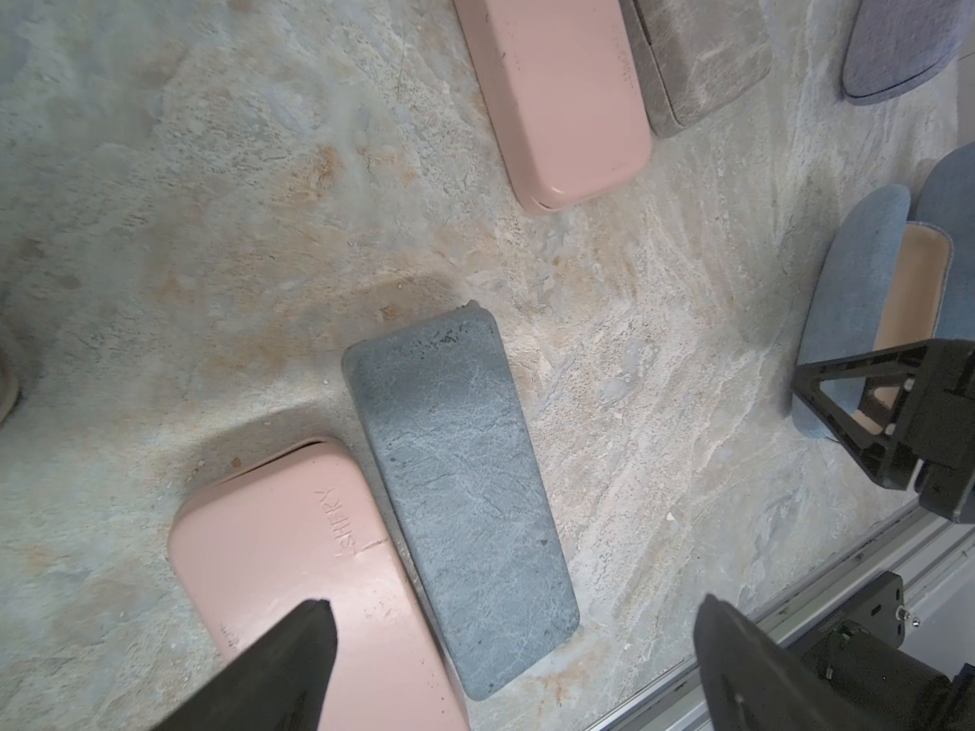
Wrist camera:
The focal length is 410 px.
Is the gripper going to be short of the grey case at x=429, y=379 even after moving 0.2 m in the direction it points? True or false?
False.

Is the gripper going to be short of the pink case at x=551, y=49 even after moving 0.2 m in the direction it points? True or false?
False.

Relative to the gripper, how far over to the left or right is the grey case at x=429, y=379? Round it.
3 cm to the left.

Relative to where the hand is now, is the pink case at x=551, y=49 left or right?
Right.

